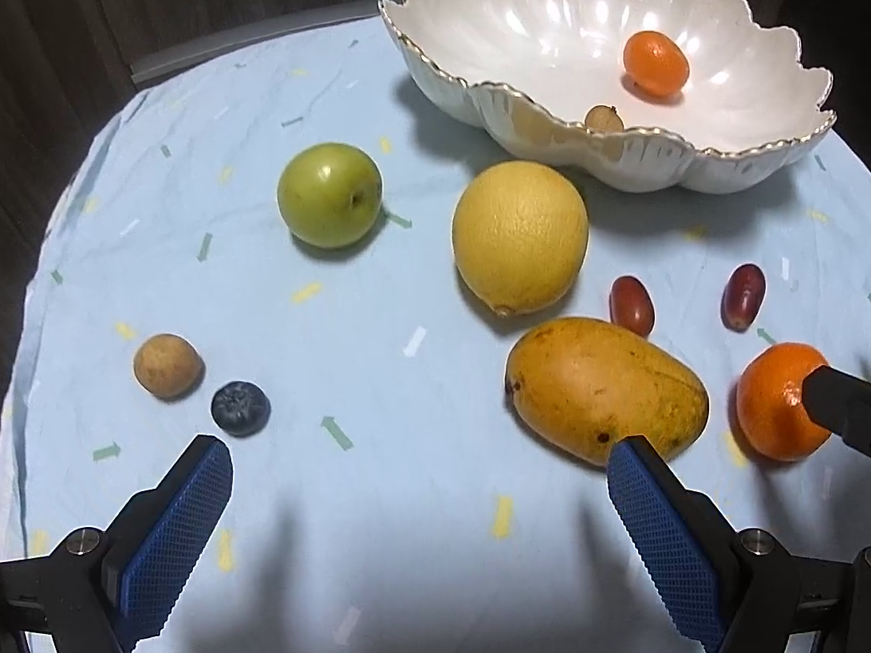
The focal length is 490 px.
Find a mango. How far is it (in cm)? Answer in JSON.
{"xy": [586, 383], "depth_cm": 14.8}
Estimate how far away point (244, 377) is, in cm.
19.1
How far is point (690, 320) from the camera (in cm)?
19.4
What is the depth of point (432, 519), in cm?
15.5
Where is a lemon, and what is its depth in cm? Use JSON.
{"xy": [520, 221], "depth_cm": 17.2}
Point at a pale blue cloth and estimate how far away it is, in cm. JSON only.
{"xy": [356, 602], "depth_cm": 14.0}
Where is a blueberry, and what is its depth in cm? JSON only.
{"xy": [241, 408], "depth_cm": 17.2}
